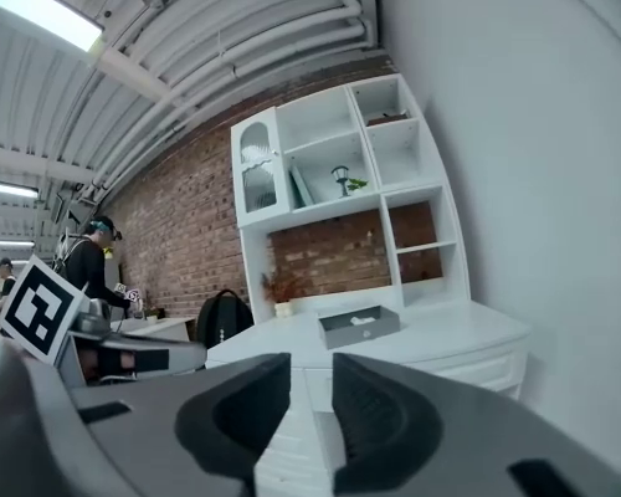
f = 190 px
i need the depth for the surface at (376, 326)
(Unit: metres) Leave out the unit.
0.508
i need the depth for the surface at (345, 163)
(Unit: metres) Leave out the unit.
1.040
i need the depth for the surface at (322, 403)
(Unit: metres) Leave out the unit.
0.416
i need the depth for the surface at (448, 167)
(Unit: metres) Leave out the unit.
0.796
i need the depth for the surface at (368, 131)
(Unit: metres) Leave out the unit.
0.785
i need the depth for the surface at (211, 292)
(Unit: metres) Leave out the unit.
1.333
